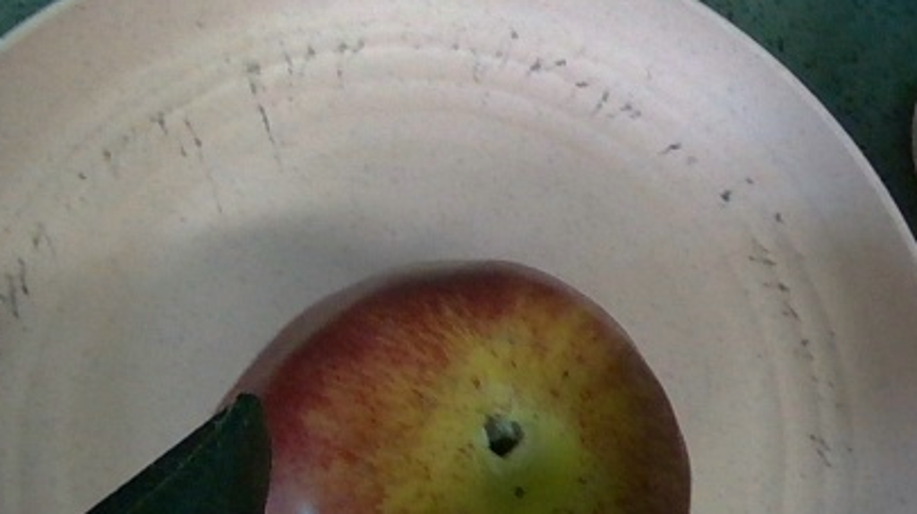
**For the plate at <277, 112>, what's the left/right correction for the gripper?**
7.1 centimeters left

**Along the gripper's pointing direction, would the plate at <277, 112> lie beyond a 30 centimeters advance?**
No

